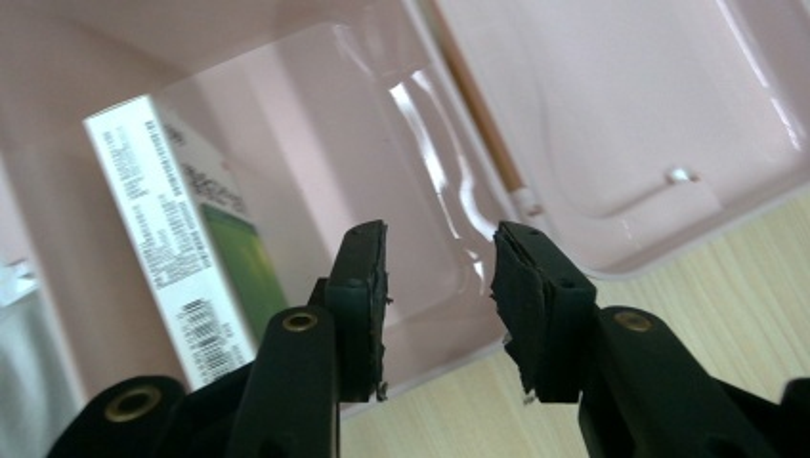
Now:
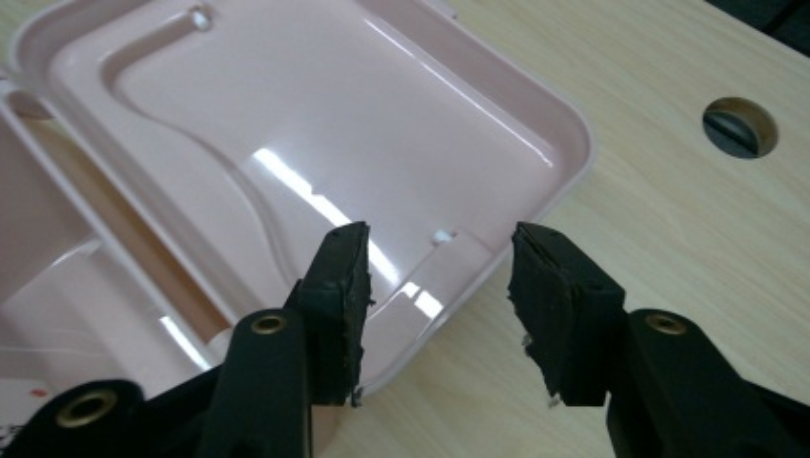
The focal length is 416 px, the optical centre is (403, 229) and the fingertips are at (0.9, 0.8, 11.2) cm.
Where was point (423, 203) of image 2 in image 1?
[665, 138]
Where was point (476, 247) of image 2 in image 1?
[710, 197]
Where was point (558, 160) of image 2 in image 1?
[805, 144]
